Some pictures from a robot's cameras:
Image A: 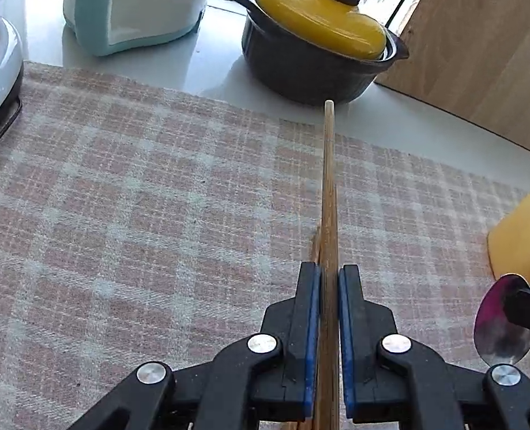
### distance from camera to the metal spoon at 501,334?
0.150 meters

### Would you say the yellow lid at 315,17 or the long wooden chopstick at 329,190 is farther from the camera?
The yellow lid

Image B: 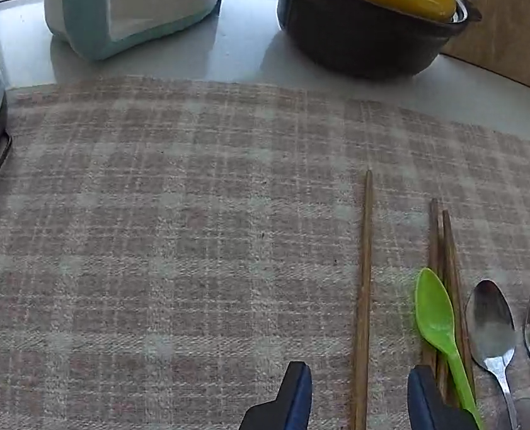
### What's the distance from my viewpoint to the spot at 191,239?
0.193 meters

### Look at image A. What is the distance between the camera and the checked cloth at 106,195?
0.224 meters

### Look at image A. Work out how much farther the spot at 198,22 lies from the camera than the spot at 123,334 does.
0.181 meters

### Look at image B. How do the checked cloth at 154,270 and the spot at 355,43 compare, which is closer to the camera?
The checked cloth at 154,270

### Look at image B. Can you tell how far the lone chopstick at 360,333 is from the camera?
0.172 meters

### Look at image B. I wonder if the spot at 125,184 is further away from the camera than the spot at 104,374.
Yes

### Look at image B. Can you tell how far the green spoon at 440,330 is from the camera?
0.167 meters

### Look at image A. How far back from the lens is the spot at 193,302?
0.206 meters

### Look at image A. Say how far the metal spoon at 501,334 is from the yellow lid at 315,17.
0.285 meters

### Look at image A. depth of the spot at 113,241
0.210 meters

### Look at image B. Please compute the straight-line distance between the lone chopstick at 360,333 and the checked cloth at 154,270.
0.103 meters

